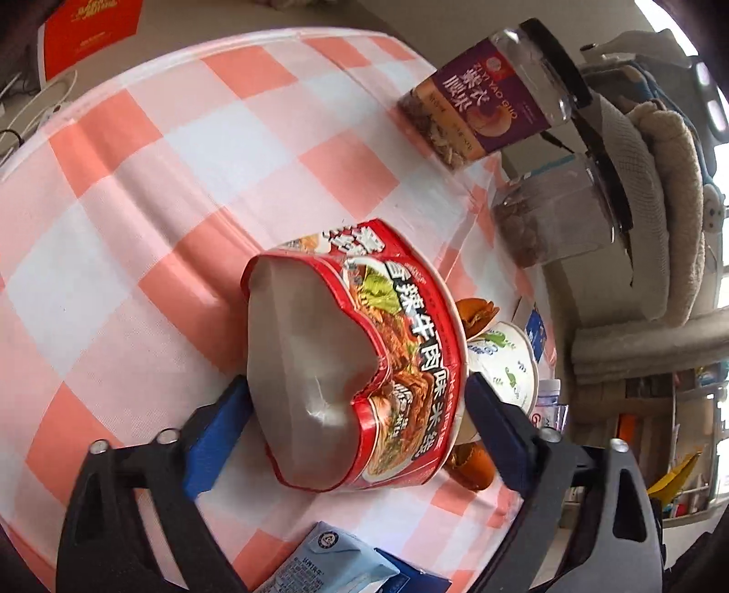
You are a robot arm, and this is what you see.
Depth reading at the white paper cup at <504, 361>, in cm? ~15.1 cm
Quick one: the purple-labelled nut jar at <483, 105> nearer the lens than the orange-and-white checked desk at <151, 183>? No
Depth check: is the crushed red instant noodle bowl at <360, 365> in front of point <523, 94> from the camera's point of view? Yes
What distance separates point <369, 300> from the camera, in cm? ~8.7 cm
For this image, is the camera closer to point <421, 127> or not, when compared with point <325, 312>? No
